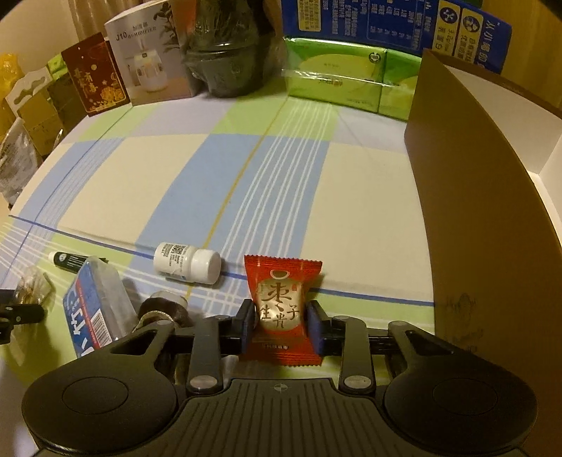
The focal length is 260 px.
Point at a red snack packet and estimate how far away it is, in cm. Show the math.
Pixel: (280, 283)
Endpoints: (282, 364), (283, 258)
Apparent span = sqrt((283 - 282)^2 + (364 - 258)^2) = 106 px
True span ≈ 6.0 cm
Depth = focal length * true span / apparent span = 260 * 6.0 / 106 = 14.7 cm
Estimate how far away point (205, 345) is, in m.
0.076
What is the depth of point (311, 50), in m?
0.266
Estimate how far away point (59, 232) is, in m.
0.234
